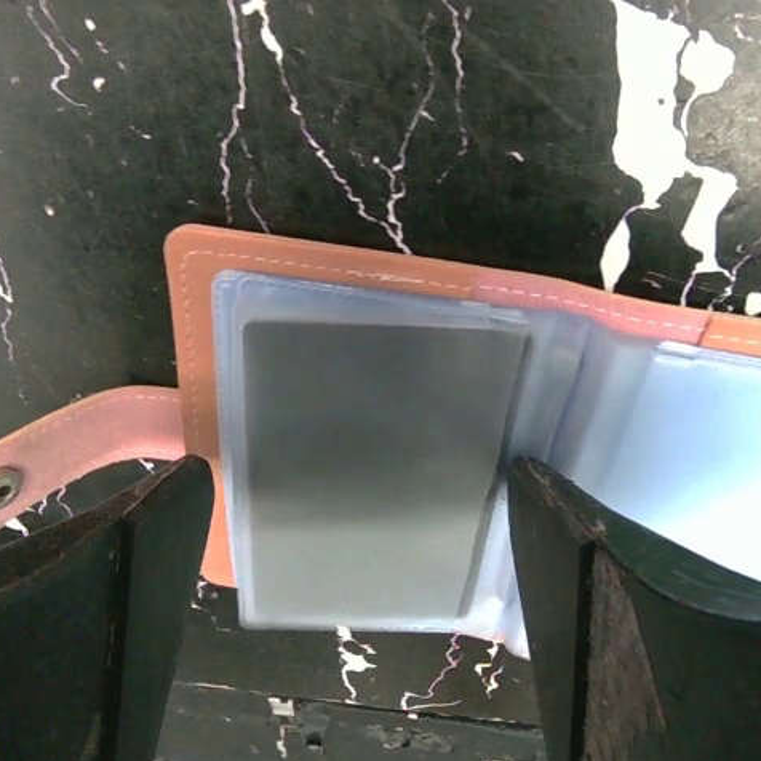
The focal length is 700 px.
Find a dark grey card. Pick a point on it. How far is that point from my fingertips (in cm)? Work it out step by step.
Where the fingertips would meet: pixel (354, 473), depth ≈ 14.9 cm
Dark grey card: pixel (378, 400), depth ≈ 14.4 cm
Ahead = object depth - fingertip depth = 14.4 - 14.9 = -0.5 cm
Right of the fingertips ≈ 0.5 cm
Down from the fingertips ≈ -1.6 cm
Total distance = sqrt(ahead^2 + right^2 + down^2) = sqrt((-0.5)^2 + 0.5^2 + (-1.6)^2) = 1.7 cm
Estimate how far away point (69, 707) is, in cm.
8.3
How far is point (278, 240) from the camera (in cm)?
13.1
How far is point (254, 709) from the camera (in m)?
0.237
